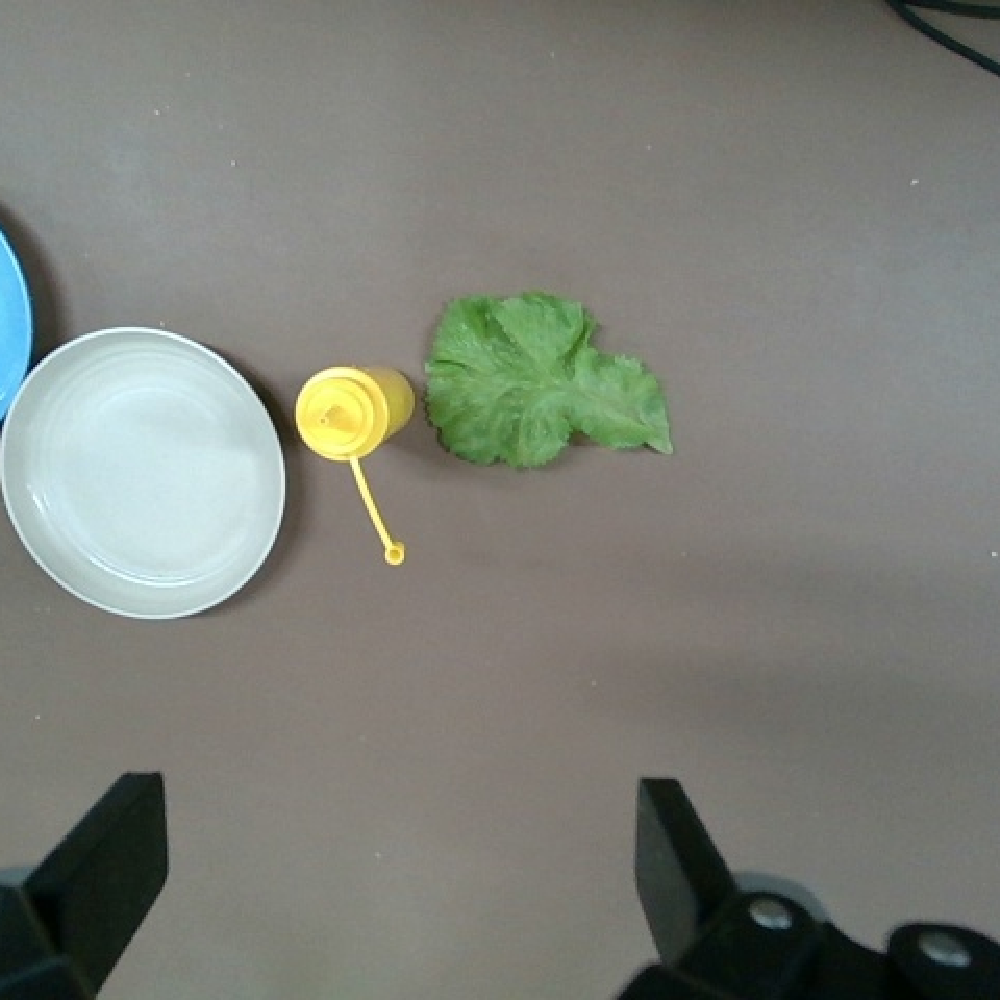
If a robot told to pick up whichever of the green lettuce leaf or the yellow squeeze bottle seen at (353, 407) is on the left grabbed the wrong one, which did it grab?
the green lettuce leaf
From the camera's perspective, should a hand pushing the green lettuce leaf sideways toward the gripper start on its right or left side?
right
